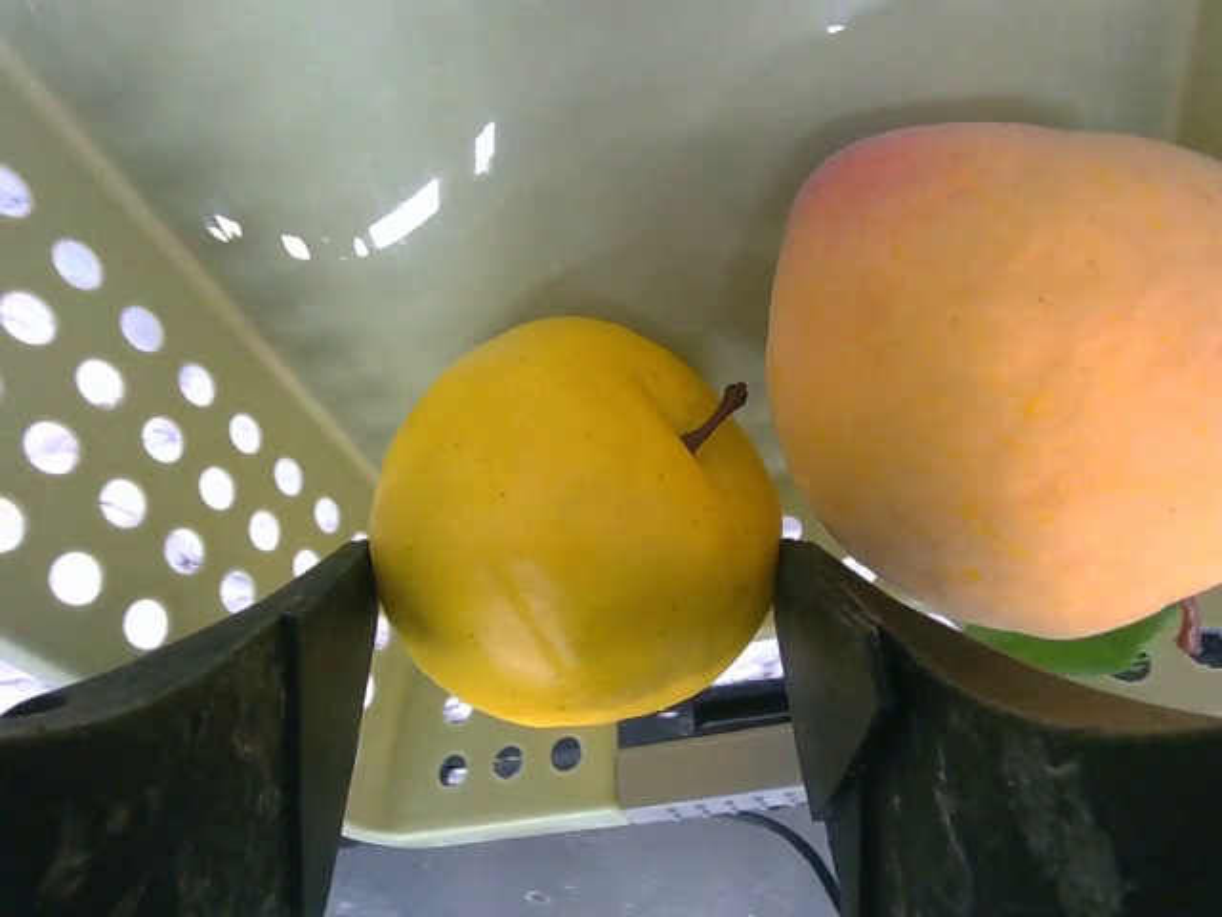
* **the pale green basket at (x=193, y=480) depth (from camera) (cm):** 14.4
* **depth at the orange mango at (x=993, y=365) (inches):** 4.1
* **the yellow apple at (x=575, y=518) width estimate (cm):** 7.0
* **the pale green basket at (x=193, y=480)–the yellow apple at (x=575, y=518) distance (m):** 0.081
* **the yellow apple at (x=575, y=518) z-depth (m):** 0.115
